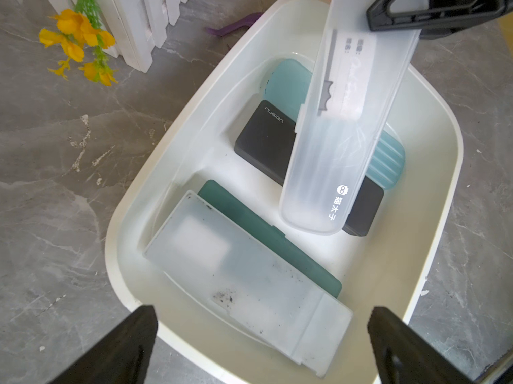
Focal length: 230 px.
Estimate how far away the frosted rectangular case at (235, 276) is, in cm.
22.4
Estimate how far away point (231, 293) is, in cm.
21.4
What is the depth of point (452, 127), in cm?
27.5
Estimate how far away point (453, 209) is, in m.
0.36
